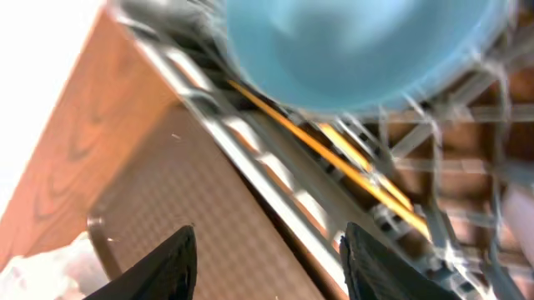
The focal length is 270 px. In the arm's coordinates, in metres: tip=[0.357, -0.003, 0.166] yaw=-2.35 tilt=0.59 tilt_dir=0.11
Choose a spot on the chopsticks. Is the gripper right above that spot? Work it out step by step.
Chopsticks: pixel (350, 150)
Where the gripper would land: (349, 178)
Offset right in the image ≈ 0.001 m
Offset up in the image ≈ 0.025 m
Image right, in the arm's axes = (cos(yaw), sin(yaw)) = (cos(-2.35), sin(-2.35)) = (-0.703, -0.711)
Image up, in the arm's axes = (-sin(yaw), cos(yaw)) = (0.711, -0.703)
Move = offset right × image right + offset up × image up = 0.001 × (-0.703, -0.711) + 0.025 × (0.711, -0.703) = (0.017, -0.018) m
New position = tip + move = (0.357, -0.003) + (0.017, -0.018) = (0.374, -0.021) m
Length of the move = √(0.017² + (-0.018)²) = 0.025 m
Lined up (within 0.02 m)? 0.025 ≥ 0.02, so no
